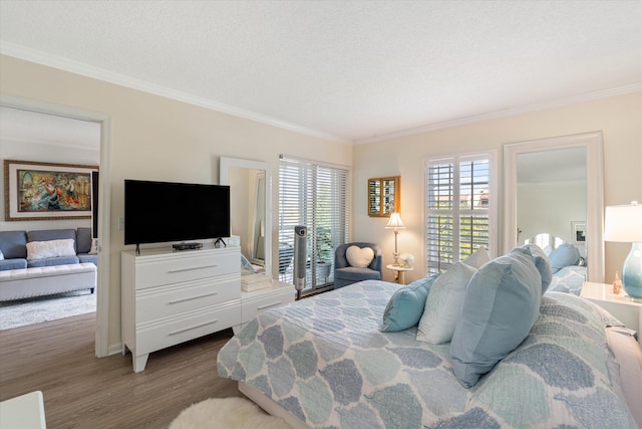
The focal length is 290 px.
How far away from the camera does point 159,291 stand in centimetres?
249

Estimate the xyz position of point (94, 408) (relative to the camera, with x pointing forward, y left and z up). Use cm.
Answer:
(193, 150, -128)

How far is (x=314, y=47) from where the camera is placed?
2.16 m

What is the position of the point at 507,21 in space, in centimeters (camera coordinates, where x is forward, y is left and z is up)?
(184, -117, 121)

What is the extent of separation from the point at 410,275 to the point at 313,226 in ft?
5.33

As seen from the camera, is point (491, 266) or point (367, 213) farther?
point (367, 213)

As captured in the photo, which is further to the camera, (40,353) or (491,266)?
(40,353)

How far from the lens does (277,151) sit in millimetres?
3973

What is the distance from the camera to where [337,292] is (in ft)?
8.16

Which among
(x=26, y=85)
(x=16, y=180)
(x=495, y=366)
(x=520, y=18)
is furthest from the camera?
(x=16, y=180)

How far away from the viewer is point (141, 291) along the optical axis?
240cm

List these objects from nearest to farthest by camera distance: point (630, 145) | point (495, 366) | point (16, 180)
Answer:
1. point (495, 366)
2. point (630, 145)
3. point (16, 180)

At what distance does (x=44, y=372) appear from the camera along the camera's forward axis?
7.72 ft

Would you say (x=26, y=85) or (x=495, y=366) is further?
(x=26, y=85)

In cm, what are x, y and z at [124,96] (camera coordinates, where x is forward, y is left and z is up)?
(270, 181, 108)

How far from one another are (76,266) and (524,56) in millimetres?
6066

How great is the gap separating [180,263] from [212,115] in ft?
5.59

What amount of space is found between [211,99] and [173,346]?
2557 mm

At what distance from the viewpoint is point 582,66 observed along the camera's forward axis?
2.41 m

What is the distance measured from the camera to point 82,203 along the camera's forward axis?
5395 millimetres

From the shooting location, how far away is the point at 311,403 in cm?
153

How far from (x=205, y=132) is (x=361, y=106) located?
179 cm

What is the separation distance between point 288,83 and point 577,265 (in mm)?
3426
